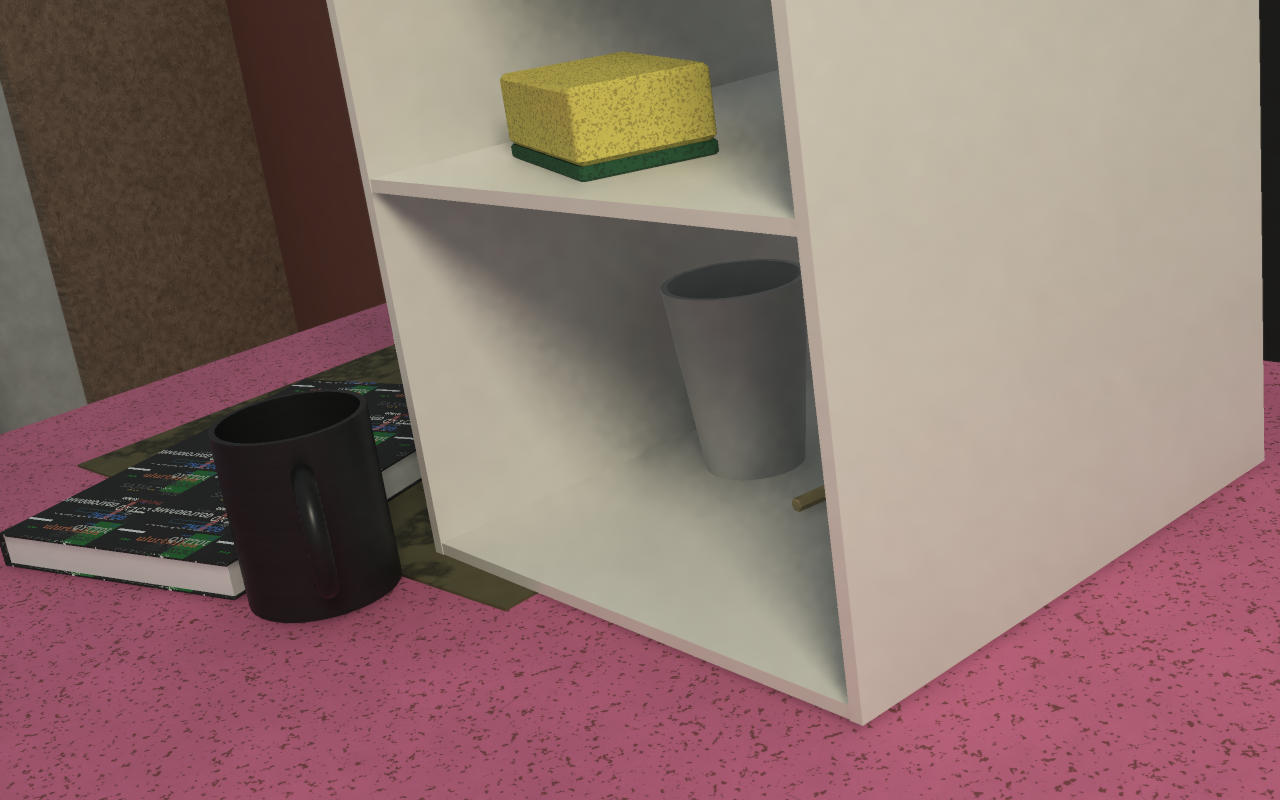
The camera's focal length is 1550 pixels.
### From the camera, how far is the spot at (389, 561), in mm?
702 millimeters

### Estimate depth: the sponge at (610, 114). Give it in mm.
593 millimeters

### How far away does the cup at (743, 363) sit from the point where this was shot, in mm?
726 millimeters

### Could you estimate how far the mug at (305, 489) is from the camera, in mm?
639 millimeters

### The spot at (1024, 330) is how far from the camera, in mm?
567 millimeters

